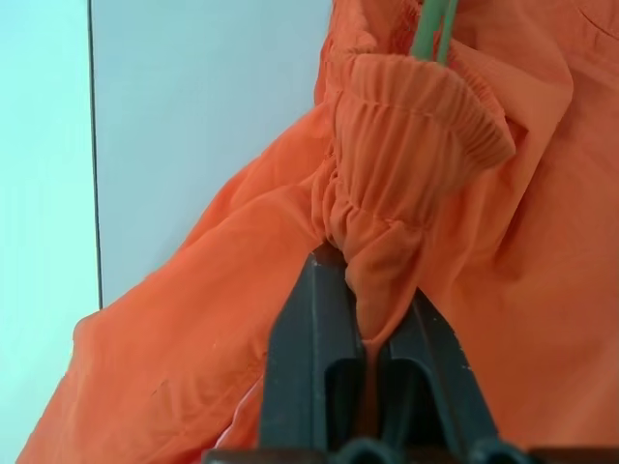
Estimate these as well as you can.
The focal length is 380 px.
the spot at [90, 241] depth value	0.262 meters
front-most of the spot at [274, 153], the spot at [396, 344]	The spot at [396, 344]
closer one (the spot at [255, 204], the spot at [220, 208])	The spot at [255, 204]
